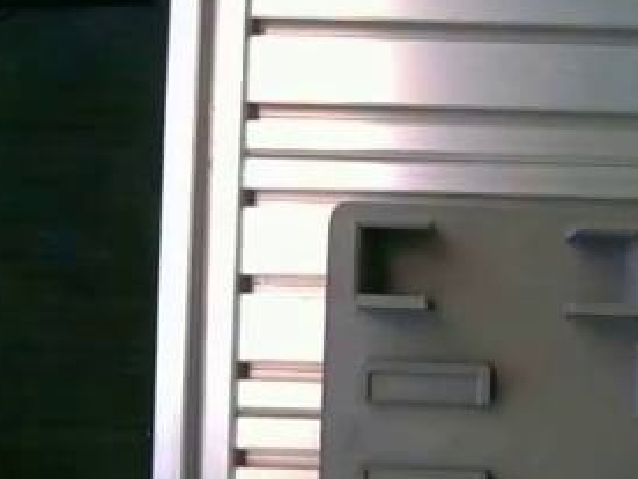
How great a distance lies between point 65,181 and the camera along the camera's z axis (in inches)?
52.63

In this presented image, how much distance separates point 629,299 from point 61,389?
106.6cm

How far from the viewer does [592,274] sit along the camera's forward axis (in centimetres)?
39.8

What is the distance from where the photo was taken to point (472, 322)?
0.406 metres

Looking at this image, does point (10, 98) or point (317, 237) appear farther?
point (10, 98)

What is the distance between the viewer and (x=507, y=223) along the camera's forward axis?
408 mm

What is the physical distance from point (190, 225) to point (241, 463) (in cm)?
11.2

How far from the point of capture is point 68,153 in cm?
133.9

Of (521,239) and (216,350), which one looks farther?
(216,350)

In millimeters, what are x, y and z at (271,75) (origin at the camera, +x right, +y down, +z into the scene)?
(-20, -76, 438)

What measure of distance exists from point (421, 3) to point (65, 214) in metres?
0.988

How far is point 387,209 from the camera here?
0.406 meters

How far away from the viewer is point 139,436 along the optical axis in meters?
1.292

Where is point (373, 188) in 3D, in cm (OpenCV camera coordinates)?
(2.6, -2.3, 42.7)

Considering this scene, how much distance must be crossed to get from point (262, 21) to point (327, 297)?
133mm

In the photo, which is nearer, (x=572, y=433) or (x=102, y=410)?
(x=572, y=433)

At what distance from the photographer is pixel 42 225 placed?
52.69 inches

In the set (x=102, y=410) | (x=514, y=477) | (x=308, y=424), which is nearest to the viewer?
(x=514, y=477)

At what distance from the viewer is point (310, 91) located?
17.11 inches

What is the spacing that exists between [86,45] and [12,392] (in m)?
0.486

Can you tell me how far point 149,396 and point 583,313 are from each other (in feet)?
3.310

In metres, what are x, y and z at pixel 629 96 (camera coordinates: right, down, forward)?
(0.143, -0.066, 0.408)

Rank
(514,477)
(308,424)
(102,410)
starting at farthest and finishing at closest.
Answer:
(102,410) → (308,424) → (514,477)
